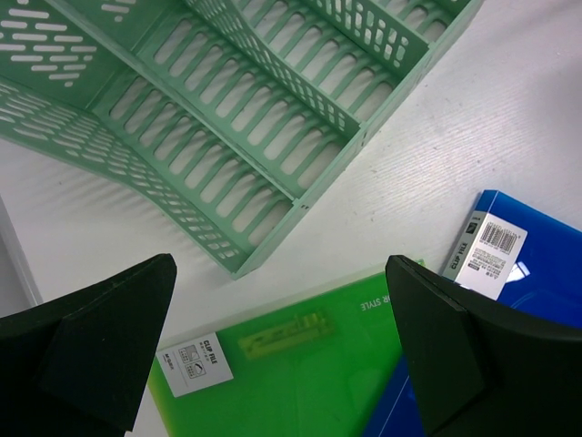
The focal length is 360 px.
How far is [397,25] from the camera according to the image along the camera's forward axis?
0.274m

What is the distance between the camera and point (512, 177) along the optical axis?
340 mm

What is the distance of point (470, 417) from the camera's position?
82mm

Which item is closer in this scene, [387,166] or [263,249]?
[263,249]

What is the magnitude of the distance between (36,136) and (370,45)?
286 millimetres

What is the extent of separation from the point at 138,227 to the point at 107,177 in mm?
132

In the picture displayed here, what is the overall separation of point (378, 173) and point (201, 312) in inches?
9.28

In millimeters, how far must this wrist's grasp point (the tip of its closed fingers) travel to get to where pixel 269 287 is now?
228

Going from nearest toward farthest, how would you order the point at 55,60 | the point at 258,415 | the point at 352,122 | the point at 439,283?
1. the point at 439,283
2. the point at 352,122
3. the point at 55,60
4. the point at 258,415

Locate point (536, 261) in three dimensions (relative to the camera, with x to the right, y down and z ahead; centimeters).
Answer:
(22.1, 3.5, 32.0)

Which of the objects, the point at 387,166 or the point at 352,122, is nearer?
the point at 352,122

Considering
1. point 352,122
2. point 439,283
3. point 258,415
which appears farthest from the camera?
point 258,415

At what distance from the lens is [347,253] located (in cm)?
36.0

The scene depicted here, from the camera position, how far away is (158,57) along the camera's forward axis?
0.382 m

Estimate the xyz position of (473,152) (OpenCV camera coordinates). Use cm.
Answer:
(17.6, -6.9, 34.5)

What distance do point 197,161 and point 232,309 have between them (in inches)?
6.37

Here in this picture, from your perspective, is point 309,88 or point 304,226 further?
point 304,226

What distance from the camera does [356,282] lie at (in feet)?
1.156

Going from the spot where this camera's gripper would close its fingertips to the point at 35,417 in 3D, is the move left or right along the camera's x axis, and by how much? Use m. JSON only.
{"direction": "left", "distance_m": 0.048}

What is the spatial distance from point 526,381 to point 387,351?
307 millimetres

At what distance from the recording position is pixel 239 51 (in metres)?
0.370

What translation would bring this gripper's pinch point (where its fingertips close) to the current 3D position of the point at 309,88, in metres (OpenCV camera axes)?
(0.019, -0.128, 0.146)

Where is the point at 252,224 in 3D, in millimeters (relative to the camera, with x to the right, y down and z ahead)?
(-43, 2, 371)

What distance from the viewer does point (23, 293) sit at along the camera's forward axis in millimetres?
416

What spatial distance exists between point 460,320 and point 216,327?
1.078ft

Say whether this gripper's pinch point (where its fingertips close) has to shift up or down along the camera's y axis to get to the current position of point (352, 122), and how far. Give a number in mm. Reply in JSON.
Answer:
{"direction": "up", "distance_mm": 98}

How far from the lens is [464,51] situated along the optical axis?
0.346 meters
